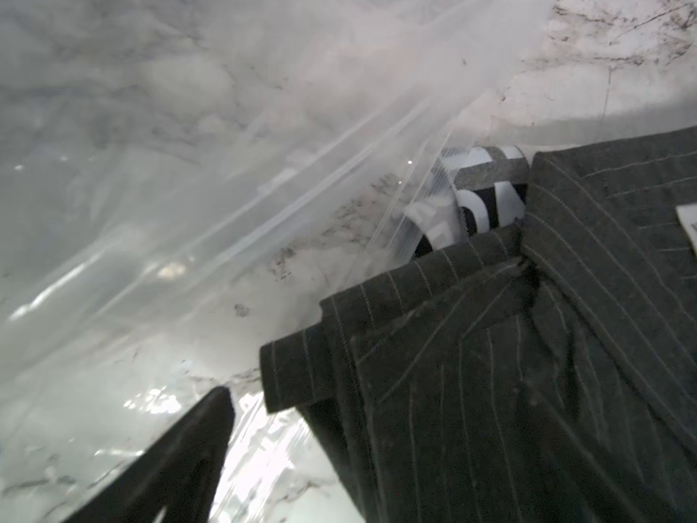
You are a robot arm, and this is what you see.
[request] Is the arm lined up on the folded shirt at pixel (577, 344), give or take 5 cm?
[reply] No
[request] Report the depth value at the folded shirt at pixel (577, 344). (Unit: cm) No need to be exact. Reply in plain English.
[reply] The distance from the camera to the folded shirt at pixel (577, 344) is 12 cm.
